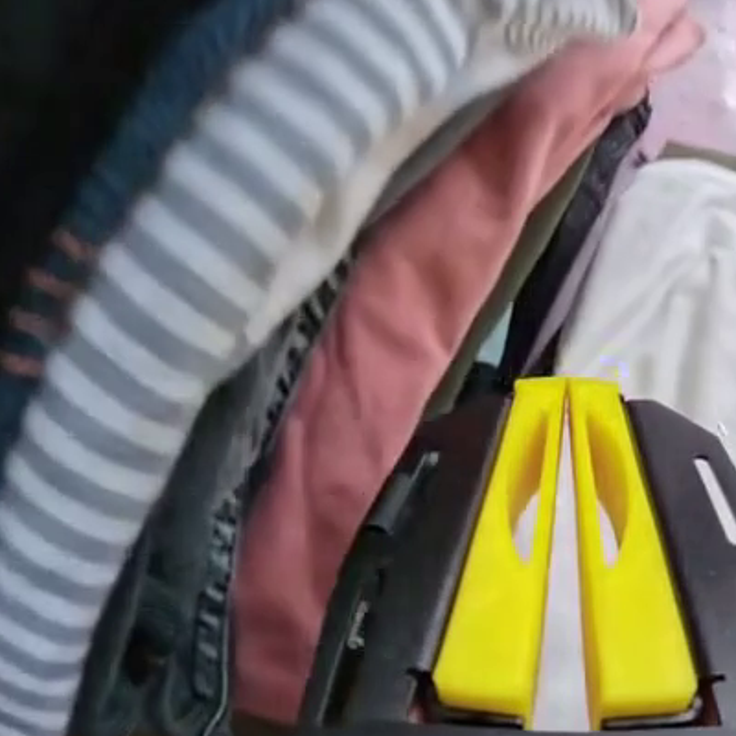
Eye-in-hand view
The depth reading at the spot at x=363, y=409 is 21.2cm.
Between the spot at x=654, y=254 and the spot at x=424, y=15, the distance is 23.7cm.
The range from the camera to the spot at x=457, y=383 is 27.2cm.
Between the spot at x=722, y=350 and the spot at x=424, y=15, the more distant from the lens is the spot at x=722, y=350.
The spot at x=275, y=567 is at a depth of 21.5cm.
